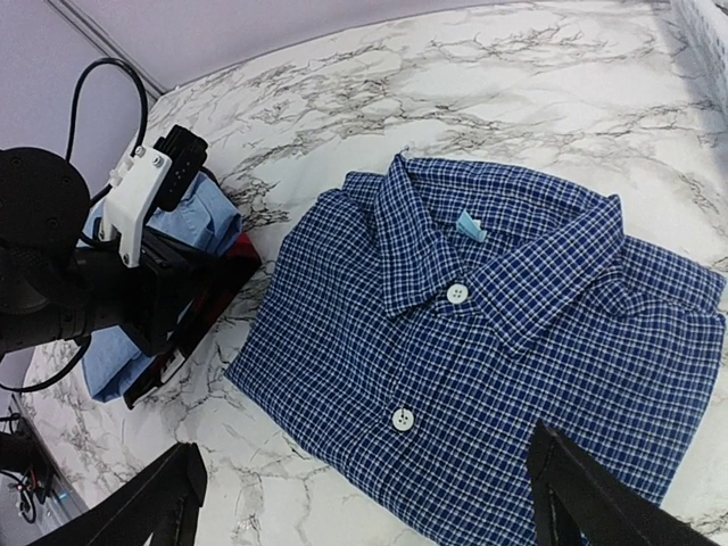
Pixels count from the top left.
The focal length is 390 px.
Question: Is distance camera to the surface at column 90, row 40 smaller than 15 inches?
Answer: no

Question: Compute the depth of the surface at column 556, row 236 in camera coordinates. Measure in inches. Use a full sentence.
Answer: Measured from the camera, the surface at column 556, row 236 is 7.7 inches away.

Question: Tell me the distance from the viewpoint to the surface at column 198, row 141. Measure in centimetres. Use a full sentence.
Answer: Seen from the camera, the surface at column 198, row 141 lies at a depth of 22.8 centimetres.

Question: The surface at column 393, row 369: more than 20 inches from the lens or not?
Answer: no

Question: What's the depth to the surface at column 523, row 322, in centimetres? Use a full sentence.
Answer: The surface at column 523, row 322 is at a depth of 19.0 centimetres.

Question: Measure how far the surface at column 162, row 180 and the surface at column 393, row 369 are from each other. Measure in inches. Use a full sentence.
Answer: The surface at column 162, row 180 and the surface at column 393, row 369 sit about 7.1 inches from each other.

